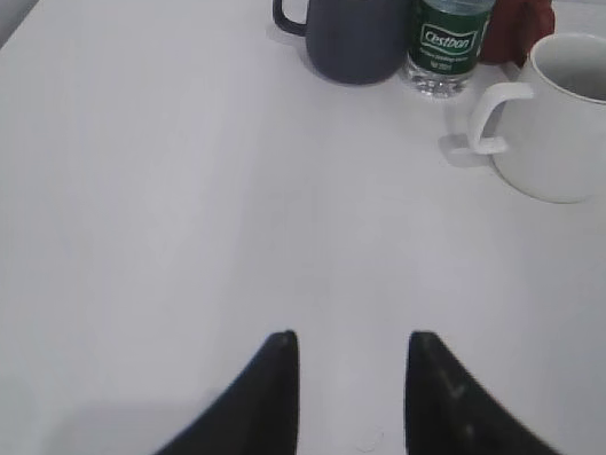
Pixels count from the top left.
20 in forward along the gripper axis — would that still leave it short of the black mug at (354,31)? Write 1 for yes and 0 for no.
0
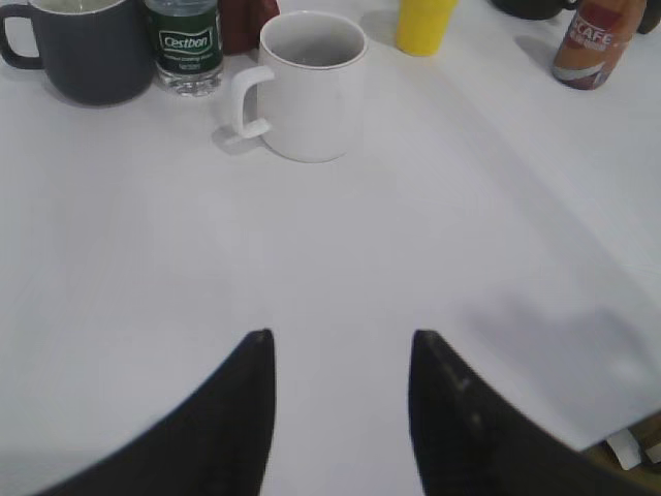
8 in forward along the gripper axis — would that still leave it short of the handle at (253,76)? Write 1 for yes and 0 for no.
1
